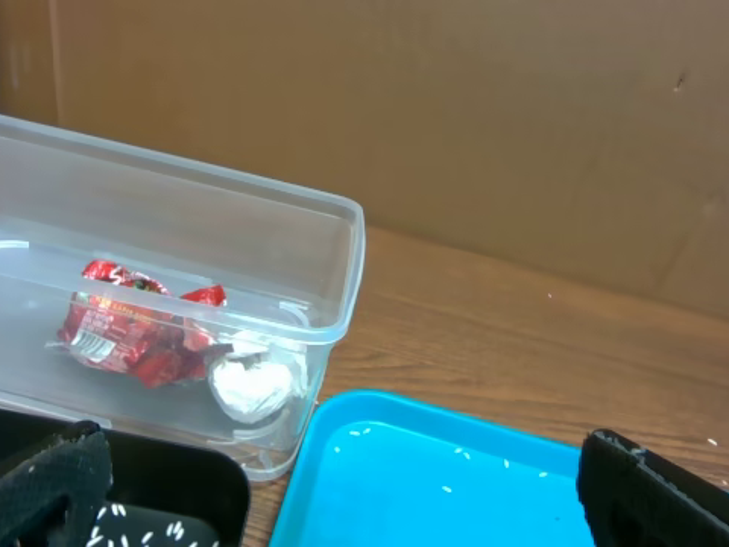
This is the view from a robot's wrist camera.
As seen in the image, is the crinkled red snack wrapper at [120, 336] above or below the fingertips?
The crinkled red snack wrapper at [120, 336] appears above the fingertips in the image.
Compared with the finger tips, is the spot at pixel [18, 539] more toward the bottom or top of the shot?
The spot at pixel [18, 539] is nearer the bottom of the shot than the finger tips.
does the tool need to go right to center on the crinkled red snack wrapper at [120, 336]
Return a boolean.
False
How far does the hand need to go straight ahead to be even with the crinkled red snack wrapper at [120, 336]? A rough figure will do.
Around 5 in to go.
